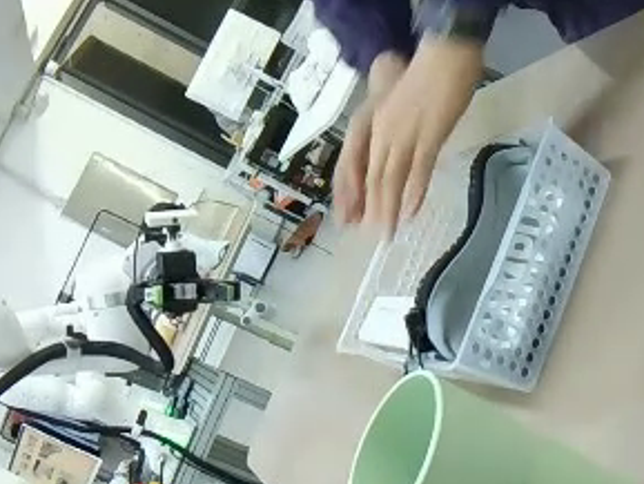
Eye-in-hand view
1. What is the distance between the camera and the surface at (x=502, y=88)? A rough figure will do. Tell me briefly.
960 mm, roughly.
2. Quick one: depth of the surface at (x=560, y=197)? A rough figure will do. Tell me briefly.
606 mm.
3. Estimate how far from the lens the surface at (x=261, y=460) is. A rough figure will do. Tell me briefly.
About 1185 mm from the camera.
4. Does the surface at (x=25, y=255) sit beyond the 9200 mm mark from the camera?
no
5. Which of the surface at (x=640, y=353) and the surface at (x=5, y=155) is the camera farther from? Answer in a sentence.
I think the surface at (x=5, y=155).
